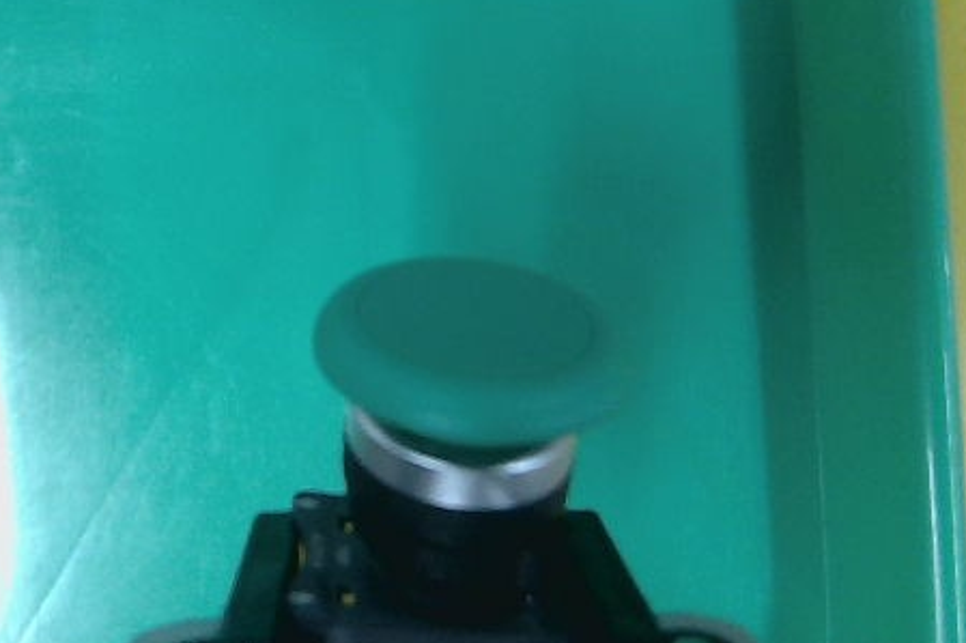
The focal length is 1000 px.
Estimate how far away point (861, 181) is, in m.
0.225
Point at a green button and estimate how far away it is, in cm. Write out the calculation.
Pixel: (465, 351)
Opposite edges: (317, 352), (603, 352)
Apparent size = 603 - 317 = 286 px
Physical size ≈ 3.9 cm
Depth = focal length × physical size / apparent size = 1000 × 3.9 / 286 = 13.6 cm
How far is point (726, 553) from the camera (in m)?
0.240
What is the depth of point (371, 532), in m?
0.135
